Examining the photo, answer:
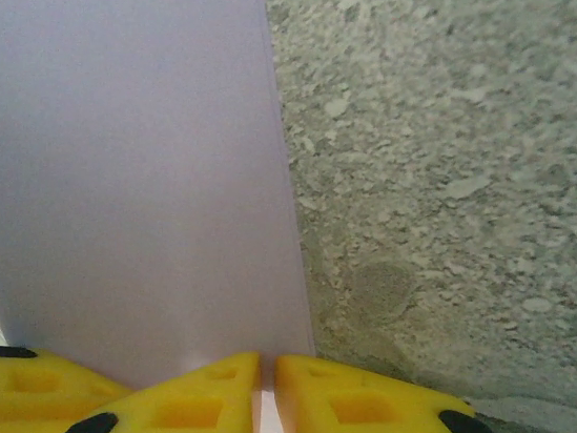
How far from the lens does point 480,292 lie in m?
0.065

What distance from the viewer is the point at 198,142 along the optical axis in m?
0.079

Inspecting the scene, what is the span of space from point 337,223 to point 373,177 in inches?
0.43

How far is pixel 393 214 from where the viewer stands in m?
0.067

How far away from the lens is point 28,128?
97 millimetres

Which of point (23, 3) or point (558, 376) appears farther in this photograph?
point (23, 3)

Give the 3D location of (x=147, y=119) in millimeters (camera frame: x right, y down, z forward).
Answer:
(-29, -20, 83)

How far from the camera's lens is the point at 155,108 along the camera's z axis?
0.081m

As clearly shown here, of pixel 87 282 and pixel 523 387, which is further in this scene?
pixel 87 282

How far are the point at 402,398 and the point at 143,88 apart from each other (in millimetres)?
74

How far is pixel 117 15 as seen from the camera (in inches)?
3.00

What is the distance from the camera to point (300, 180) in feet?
0.238

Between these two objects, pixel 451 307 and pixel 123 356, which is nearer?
pixel 451 307

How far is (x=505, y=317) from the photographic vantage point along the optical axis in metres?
0.064

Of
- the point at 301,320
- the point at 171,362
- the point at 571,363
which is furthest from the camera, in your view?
the point at 171,362

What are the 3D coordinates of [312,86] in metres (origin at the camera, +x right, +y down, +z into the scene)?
(0.004, -0.021, 0.065)

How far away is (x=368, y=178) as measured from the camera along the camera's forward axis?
66mm

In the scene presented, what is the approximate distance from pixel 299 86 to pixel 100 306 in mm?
84

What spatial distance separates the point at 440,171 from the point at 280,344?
50 millimetres

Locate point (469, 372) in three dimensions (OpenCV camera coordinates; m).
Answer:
(0.031, 0.027, 0.070)

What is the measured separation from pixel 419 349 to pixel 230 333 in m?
0.042

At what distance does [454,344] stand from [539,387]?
0.014 meters

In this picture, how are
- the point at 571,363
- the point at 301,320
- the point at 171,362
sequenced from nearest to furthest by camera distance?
the point at 571,363
the point at 301,320
the point at 171,362
